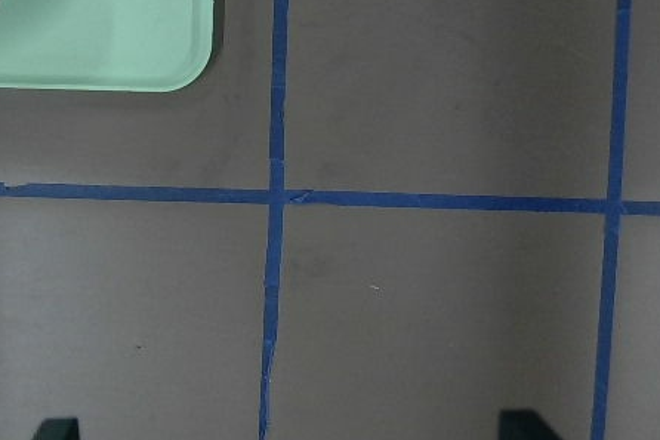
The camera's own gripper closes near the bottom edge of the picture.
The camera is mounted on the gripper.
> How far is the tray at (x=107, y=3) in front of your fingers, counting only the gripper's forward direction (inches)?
approx. 12.9 inches
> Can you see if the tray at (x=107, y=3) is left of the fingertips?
yes
